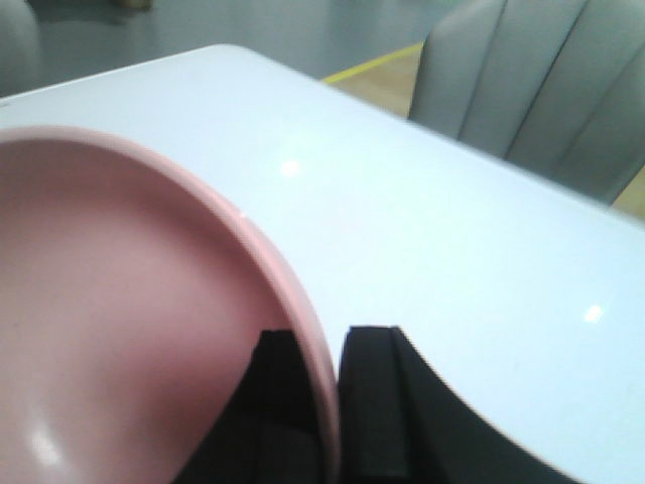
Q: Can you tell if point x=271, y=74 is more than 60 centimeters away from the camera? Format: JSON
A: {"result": true}
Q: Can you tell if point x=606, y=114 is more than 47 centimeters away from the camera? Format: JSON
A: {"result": true}
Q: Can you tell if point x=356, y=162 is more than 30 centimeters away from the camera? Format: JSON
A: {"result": true}
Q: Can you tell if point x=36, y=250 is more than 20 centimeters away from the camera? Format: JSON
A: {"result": false}
